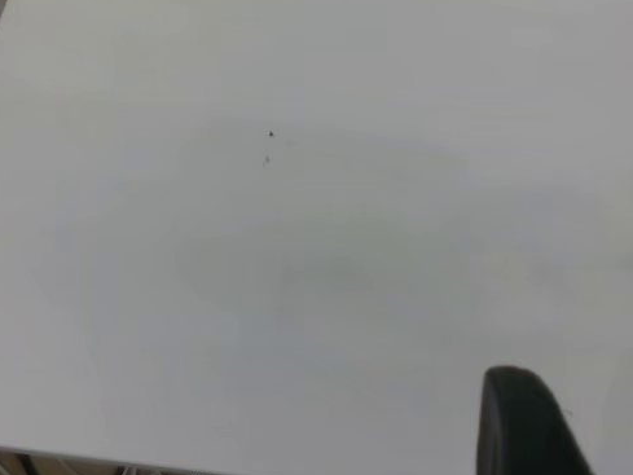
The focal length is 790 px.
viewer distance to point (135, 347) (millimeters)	483
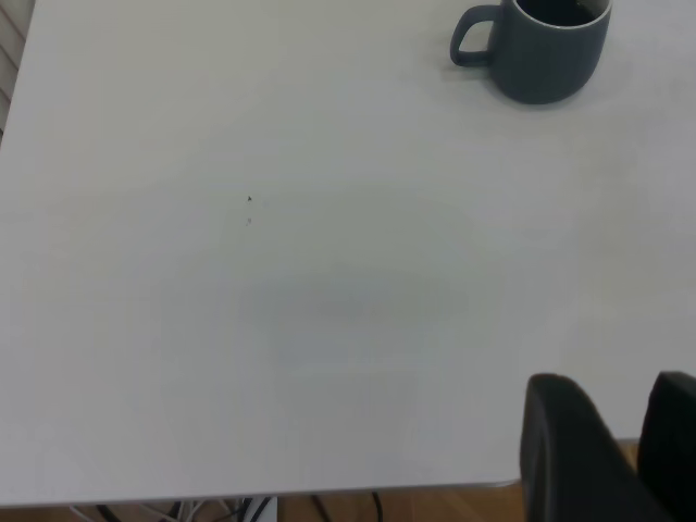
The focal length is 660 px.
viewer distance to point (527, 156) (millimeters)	561
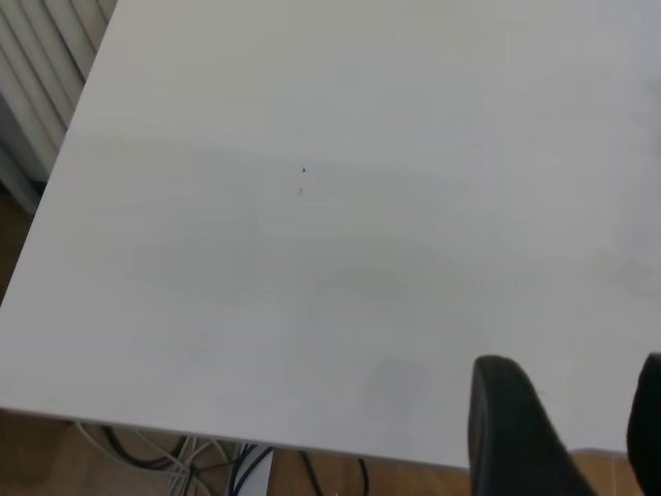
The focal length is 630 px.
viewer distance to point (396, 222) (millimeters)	530
